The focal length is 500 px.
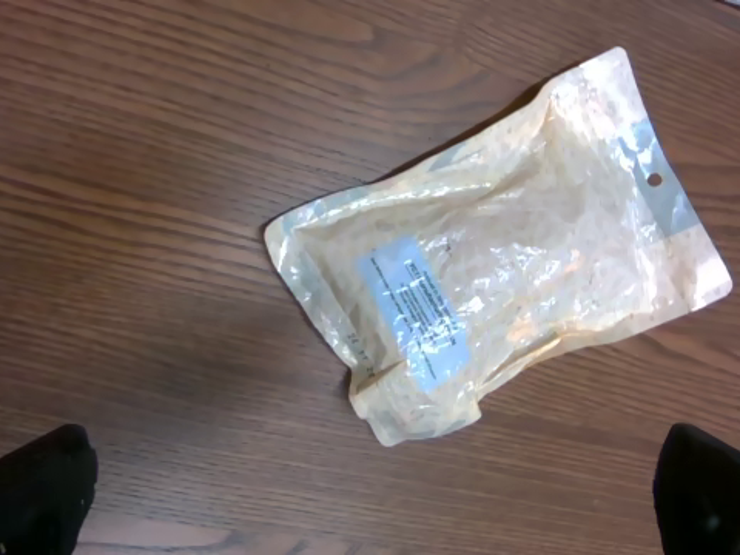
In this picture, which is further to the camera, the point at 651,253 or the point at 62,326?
the point at 651,253

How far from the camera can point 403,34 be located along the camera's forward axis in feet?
0.909

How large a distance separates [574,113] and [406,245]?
0.128 metres

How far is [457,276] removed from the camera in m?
0.260

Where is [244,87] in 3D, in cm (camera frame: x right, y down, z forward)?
(-6.5, -9.8, 25.6)

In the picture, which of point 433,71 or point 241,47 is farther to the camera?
point 433,71

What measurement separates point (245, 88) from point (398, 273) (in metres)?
0.124

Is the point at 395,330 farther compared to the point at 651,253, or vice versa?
the point at 651,253

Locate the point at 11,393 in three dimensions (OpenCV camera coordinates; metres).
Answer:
(-0.176, 0.057, 0.234)

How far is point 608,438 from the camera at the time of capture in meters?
0.328

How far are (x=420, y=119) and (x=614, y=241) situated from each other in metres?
0.127

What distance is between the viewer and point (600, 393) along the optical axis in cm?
32.5

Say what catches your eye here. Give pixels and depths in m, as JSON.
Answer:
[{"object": "white label", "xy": [420, 309], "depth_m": 0.254}]

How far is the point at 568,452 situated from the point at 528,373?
0.198ft

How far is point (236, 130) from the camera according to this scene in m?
0.256

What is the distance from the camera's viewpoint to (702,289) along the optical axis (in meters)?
0.296

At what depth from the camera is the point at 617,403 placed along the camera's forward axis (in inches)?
12.94

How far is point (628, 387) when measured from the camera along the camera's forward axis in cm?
33.0
